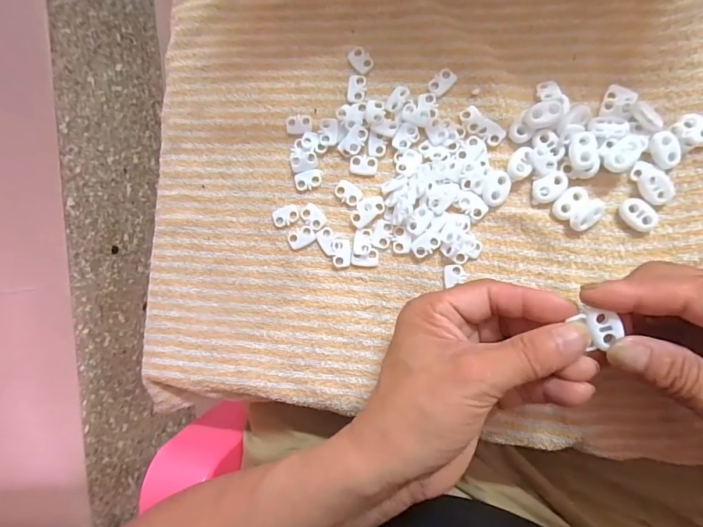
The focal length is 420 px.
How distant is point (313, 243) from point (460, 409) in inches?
5.71

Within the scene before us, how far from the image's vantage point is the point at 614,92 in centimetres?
26.1

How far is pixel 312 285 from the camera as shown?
0.288 m

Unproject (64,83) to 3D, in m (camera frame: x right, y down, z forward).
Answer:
(-0.618, -0.388, 0.909)

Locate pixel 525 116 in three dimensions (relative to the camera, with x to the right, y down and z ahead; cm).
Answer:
(10.7, -9.0, 26.0)

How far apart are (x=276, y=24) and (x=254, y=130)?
7.6cm

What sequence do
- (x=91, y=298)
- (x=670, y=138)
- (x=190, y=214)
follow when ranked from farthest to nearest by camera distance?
(x=91, y=298), (x=190, y=214), (x=670, y=138)

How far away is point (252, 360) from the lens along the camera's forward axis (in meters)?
0.291

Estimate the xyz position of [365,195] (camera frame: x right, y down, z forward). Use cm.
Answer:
(0.9, -4.6, 28.4)

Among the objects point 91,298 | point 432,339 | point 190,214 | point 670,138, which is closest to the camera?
point 432,339

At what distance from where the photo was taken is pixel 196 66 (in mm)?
307

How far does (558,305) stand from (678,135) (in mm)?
139

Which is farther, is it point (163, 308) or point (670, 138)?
point (163, 308)

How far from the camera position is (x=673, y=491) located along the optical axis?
0.314 metres

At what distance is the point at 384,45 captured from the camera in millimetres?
286

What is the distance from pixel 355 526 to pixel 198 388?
0.144 metres

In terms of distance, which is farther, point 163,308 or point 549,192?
point 163,308

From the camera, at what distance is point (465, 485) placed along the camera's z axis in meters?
0.332

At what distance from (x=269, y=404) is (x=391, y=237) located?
0.182 meters

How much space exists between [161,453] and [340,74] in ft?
1.004

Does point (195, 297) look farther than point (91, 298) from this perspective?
No

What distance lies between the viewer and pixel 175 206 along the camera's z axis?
0.305 metres

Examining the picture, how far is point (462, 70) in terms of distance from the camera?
0.909ft
